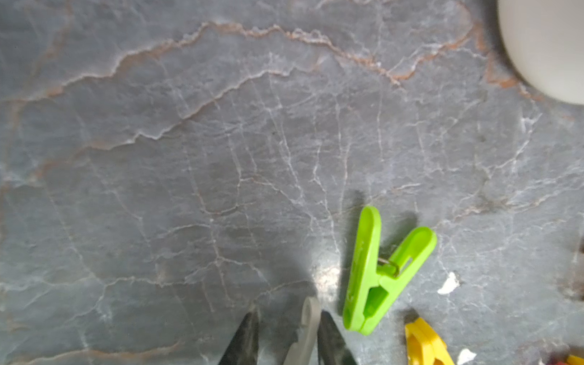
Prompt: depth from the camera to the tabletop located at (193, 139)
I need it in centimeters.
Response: 8.1

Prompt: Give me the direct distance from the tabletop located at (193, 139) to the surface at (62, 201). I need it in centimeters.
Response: 4.7

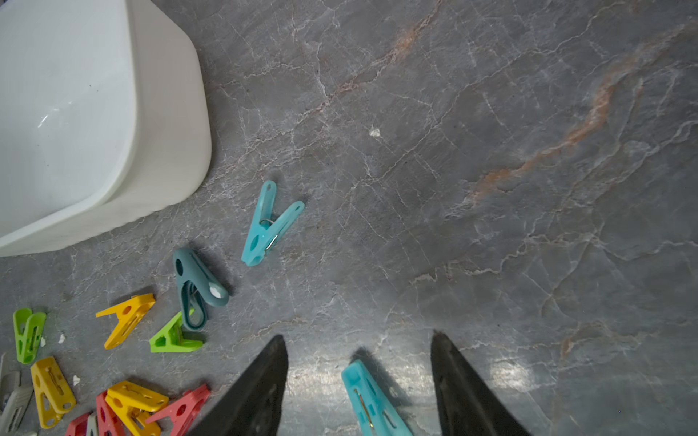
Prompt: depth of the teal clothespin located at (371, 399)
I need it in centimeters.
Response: 14.1

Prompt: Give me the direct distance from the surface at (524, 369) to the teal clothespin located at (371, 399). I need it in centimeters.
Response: 8.3

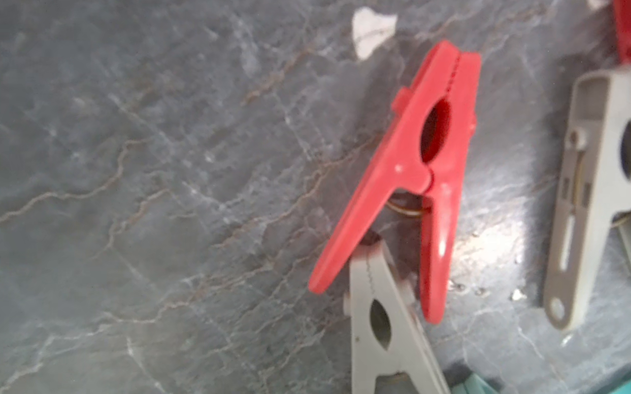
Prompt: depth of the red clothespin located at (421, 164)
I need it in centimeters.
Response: 6.7

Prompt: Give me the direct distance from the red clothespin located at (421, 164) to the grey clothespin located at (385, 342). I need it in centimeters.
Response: 3.9

